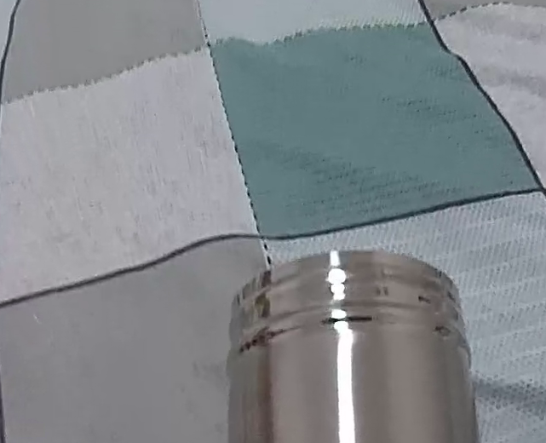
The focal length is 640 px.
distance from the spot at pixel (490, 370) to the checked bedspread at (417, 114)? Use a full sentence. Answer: The segment joining the spot at pixel (490, 370) and the checked bedspread at (417, 114) has a length of 0.101 m.
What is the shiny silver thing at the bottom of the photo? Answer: A metal cylinder, like a flask or canister
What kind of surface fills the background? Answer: Fabric with a patchwork check pattern
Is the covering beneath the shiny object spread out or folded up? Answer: Spread out
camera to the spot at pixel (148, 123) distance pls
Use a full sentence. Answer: The spot at pixel (148, 123) appears at a camera distance of 0.240 m.
